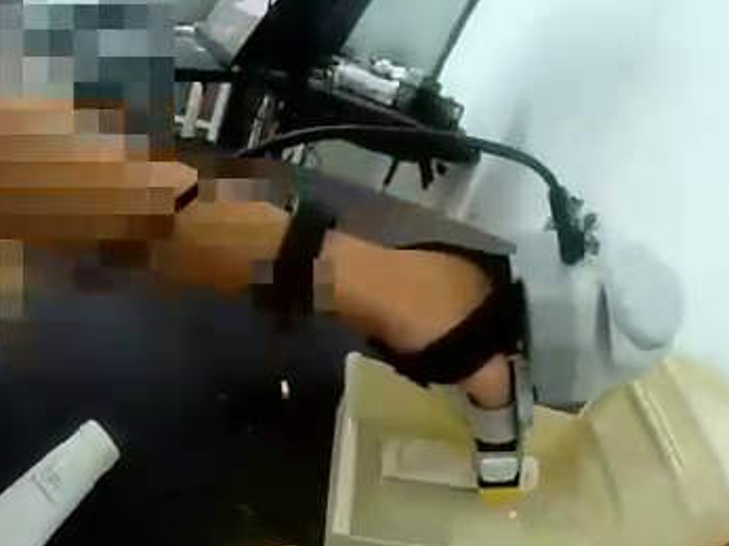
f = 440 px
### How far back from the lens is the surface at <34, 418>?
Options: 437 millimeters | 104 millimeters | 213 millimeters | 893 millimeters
213 millimeters

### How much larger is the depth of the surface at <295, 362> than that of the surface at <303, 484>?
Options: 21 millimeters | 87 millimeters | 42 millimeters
87 millimeters

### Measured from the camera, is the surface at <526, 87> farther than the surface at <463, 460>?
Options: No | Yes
Yes

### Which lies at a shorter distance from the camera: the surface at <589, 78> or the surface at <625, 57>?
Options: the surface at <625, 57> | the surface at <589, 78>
the surface at <625, 57>

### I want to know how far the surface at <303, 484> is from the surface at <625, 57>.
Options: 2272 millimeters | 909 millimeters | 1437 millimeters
909 millimeters

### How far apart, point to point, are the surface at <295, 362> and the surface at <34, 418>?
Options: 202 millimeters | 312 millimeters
202 millimeters

